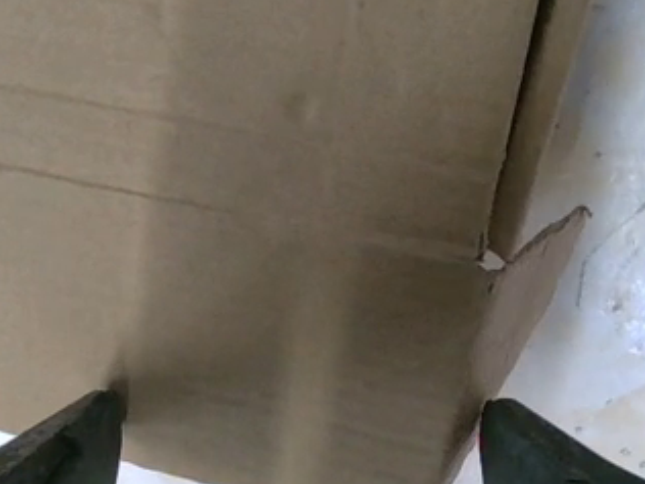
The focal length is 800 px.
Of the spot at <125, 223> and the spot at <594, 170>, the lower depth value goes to the spot at <125, 223>.
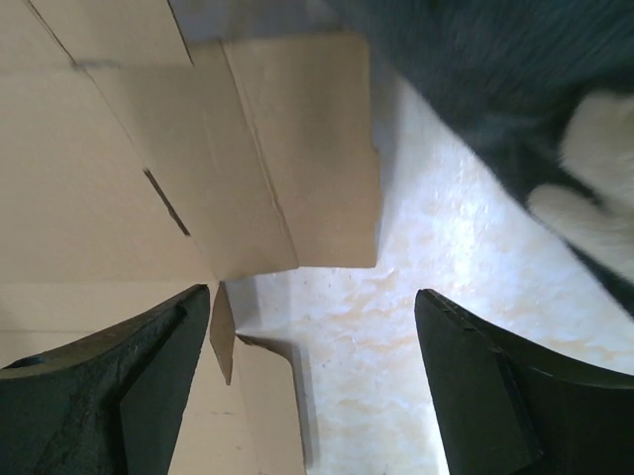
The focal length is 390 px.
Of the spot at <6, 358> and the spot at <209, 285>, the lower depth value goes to the spot at <209, 285>.
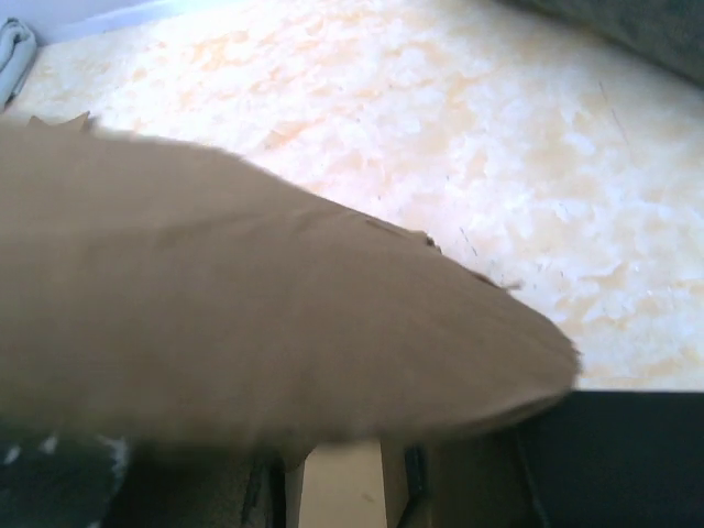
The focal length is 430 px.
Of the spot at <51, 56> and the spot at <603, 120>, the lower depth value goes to the spot at <603, 120>.
